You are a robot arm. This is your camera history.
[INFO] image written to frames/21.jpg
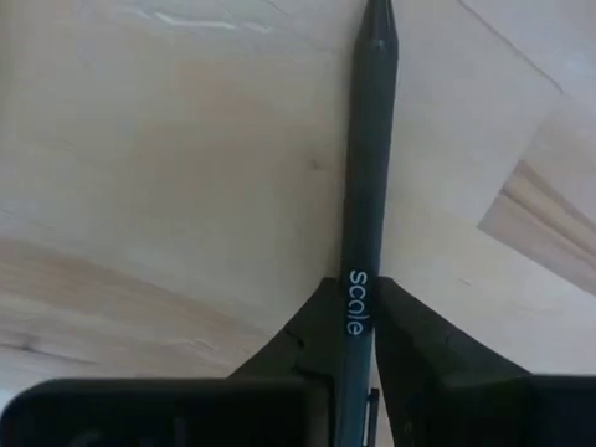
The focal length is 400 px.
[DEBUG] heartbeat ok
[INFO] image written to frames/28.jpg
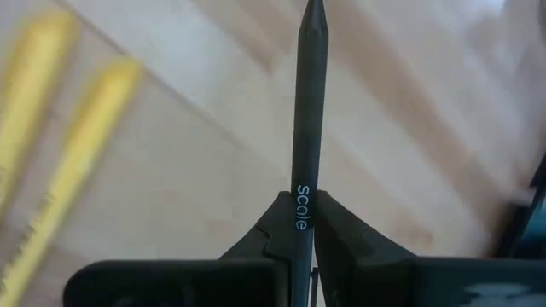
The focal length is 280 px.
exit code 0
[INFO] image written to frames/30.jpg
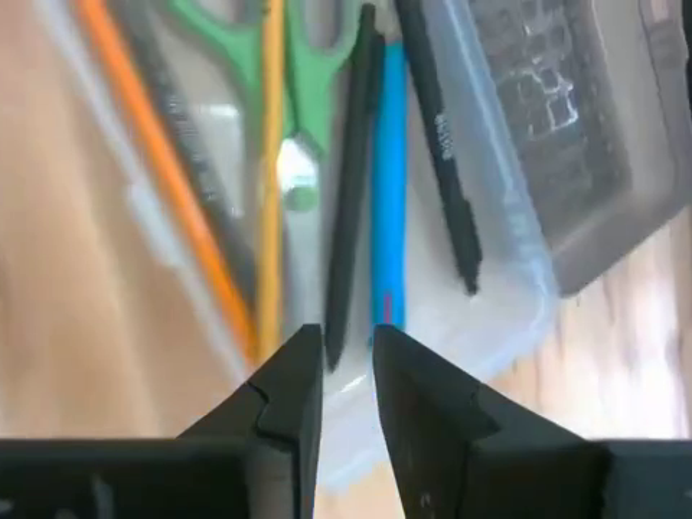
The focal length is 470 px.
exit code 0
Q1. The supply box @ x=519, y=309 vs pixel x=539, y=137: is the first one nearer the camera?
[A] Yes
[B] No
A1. A

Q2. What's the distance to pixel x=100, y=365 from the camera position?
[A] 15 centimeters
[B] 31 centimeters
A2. A

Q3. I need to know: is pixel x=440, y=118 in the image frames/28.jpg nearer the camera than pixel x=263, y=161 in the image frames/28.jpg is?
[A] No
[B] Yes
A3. A

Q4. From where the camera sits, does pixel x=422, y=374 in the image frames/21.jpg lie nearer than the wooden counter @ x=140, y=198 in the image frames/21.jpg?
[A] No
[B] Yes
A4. B

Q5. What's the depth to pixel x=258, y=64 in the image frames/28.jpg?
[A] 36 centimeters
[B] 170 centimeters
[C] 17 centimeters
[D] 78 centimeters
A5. C

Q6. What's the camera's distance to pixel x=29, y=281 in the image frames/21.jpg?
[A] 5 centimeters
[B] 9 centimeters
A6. B

